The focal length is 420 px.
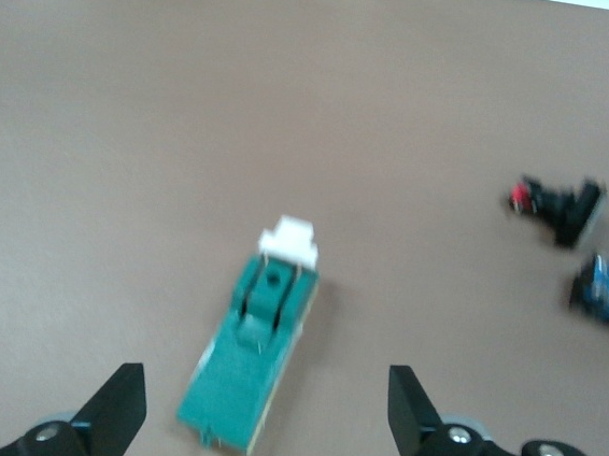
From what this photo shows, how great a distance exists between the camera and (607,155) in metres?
0.400

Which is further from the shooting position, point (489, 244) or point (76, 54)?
point (76, 54)

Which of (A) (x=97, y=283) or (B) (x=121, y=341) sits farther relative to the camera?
(A) (x=97, y=283)

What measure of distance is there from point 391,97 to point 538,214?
0.606 feet

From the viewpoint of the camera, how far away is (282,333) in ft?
0.813

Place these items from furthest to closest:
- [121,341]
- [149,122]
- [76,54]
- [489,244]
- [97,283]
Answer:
[76,54] > [149,122] > [489,244] > [97,283] > [121,341]

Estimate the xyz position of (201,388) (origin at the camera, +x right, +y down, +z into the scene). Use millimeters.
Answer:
(-57, 89, 228)

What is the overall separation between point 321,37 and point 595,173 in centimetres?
32.4

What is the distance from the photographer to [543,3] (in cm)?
56.8

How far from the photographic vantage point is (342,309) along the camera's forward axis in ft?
0.967

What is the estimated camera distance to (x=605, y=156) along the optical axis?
15.69 inches

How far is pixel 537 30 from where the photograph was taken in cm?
52.8

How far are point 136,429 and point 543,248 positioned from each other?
318 millimetres

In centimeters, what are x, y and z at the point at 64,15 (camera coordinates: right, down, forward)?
(-29.7, -26.2, 50.4)

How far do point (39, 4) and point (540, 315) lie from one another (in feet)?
2.129

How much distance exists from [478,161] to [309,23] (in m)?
0.278

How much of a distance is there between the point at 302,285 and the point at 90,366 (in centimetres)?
14.7

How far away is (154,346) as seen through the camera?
10.70 inches

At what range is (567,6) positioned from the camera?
1.860ft

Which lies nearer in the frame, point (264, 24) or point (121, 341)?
point (121, 341)

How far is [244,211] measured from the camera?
1.121 ft

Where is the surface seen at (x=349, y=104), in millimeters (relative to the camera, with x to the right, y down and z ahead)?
(45, -125, 427)

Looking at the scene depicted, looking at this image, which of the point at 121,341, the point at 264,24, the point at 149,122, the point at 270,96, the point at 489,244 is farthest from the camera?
the point at 264,24
